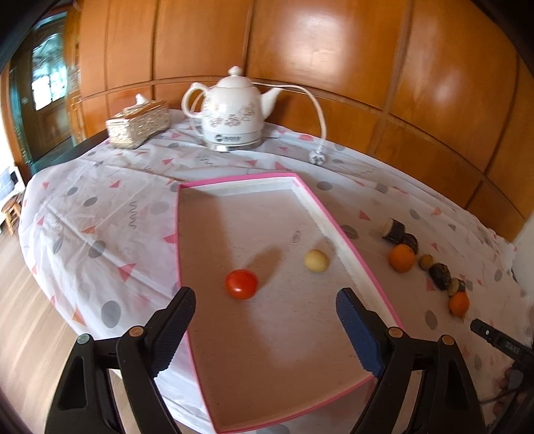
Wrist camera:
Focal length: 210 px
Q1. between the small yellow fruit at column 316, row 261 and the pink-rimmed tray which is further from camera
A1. the small yellow fruit

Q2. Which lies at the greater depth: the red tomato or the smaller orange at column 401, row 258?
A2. the smaller orange

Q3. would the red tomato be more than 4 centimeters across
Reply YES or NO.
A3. NO

